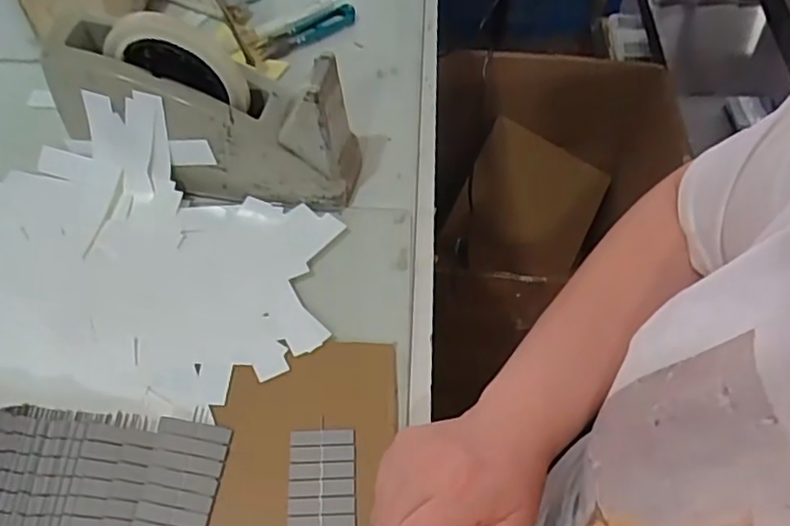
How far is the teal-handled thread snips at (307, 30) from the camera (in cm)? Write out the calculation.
Endpoints: (261, 52), (355, 9)
True size ≈ 9.7 cm
Apparent size = √((355 - 261)² + (52 - 9)²) = 103 px
Focal length ≈ 620 px
Depth = focal length · true size / apparent size = 620 · 9.7 / 103 = 58.4 cm
